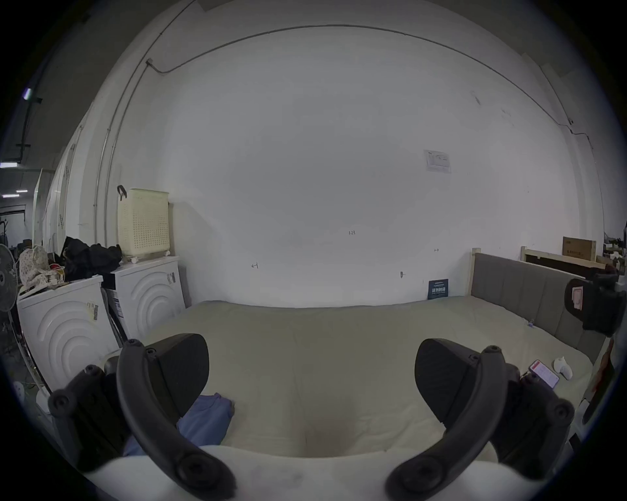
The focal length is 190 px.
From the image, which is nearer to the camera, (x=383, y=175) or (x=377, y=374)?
(x=377, y=374)

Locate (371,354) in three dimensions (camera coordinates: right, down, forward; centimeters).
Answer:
(22.4, 40.2, 62.6)

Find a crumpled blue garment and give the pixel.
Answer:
[207, 424]

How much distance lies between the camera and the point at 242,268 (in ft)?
3.97

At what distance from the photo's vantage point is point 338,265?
3.817 ft

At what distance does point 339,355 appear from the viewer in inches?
25.29

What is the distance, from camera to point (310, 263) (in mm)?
1174

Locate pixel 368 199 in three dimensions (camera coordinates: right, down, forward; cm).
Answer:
(34.5, -32.6, 110.8)

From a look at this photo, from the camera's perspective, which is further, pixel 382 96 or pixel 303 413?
pixel 382 96

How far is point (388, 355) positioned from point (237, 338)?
0.66 metres

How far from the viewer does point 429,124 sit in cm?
100.1

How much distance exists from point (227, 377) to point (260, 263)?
0.79 meters

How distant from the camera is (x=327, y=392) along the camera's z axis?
1.484ft

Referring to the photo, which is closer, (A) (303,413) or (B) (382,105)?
(A) (303,413)

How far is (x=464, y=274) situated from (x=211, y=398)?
1.65 meters

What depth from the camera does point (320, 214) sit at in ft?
3.73

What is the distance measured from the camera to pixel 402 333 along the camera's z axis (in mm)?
746

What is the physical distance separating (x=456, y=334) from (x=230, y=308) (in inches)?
50.52
